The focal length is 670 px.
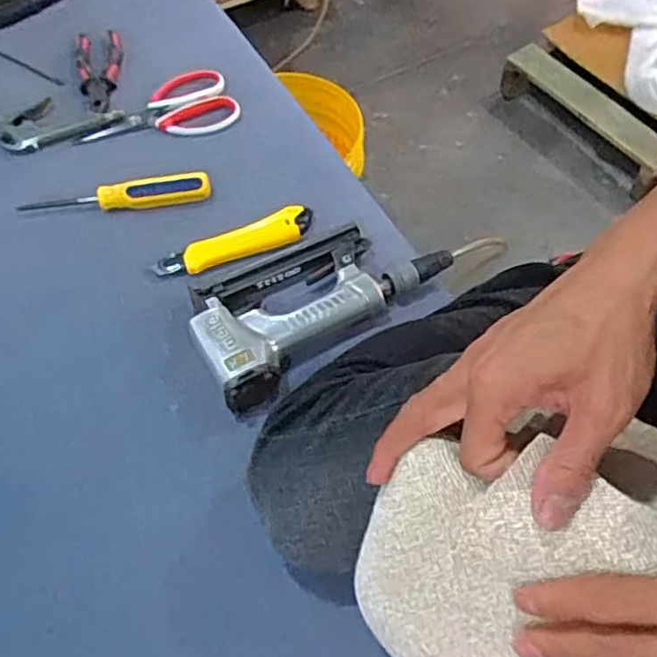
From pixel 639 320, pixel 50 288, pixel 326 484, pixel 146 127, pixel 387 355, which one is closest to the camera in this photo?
pixel 639 320

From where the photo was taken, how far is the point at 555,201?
1.726m

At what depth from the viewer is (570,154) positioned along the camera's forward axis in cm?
180.9

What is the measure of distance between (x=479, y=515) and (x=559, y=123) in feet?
5.764

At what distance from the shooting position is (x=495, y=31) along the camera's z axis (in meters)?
2.153

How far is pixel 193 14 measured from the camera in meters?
0.900

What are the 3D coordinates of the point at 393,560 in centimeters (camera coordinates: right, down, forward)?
(3.7, 13.3, 38.1)

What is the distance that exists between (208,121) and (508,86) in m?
1.301

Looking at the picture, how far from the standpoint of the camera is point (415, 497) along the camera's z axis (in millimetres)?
355

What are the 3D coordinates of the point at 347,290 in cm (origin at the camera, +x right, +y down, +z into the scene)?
(1.7, -3.4, 61.4)

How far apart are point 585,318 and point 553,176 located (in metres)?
1.607

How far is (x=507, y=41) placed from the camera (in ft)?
6.982

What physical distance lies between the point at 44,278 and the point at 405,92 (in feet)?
5.072

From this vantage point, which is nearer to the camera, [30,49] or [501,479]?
[501,479]

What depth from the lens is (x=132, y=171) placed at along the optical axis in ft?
2.383

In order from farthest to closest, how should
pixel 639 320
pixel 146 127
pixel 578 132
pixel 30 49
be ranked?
pixel 578 132 > pixel 30 49 > pixel 146 127 > pixel 639 320

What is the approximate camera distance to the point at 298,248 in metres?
0.658

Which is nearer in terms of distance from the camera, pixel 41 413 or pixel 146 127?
pixel 41 413

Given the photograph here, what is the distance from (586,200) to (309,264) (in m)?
1.288

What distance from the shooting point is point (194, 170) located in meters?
0.727

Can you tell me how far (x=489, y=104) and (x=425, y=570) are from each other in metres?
1.782

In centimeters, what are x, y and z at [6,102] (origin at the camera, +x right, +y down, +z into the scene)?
(-38.1, -26.7, 80.2)
